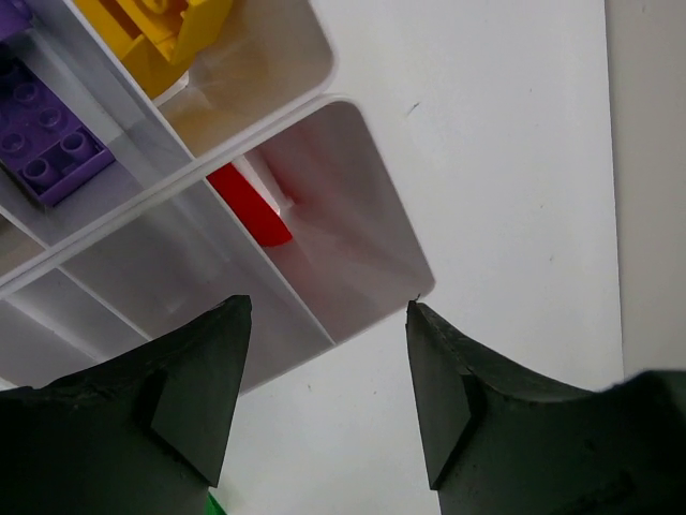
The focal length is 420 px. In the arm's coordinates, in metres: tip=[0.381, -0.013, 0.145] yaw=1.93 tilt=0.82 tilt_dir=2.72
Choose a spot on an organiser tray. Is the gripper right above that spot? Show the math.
Organiser tray: at (371, 230)
Spot straight below the gripper: (295, 289)
Gap right in the picture ≈ 0.038 m
Gap up in the picture ≈ 0.018 m
Picture right, in the arm's axes = (cos(yaw), sin(yaw)) = (cos(1.93), sin(1.93)) = (-0.352, 0.936)
Picture up, in the arm's axes = (-sin(yaw), cos(yaw)) = (-0.936, -0.352)
Move = gap right × picture right + gap up × picture up = 0.038 × (-0.352, 0.936) + 0.018 × (-0.936, -0.352) = (-0.030, 0.029) m
Target = tip + move = (0.381, -0.013) + (-0.030, 0.029) = (0.351, 0.016) m
Distance to move = √((-0.030)² + 0.029²) = 0.042 m
Lined up (within 0.02 m)? 0.042 ≥ 0.02, so no
